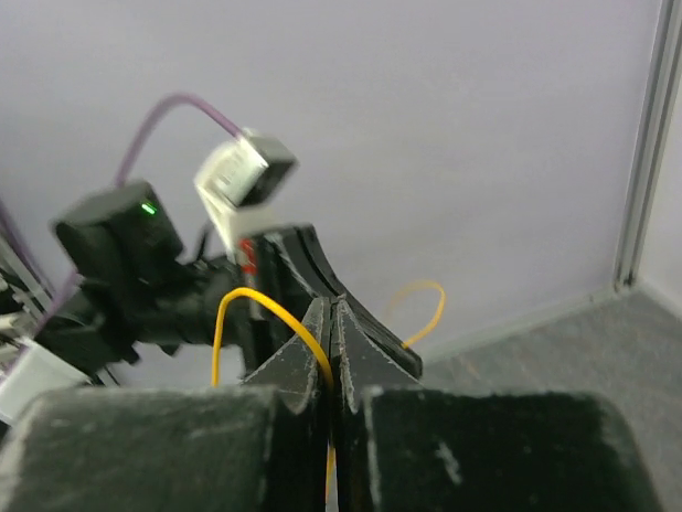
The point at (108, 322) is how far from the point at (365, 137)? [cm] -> 45.5
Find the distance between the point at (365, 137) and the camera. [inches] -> 25.3
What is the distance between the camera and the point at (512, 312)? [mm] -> 900
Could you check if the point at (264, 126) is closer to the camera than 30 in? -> Yes
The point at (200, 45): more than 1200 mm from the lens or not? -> No
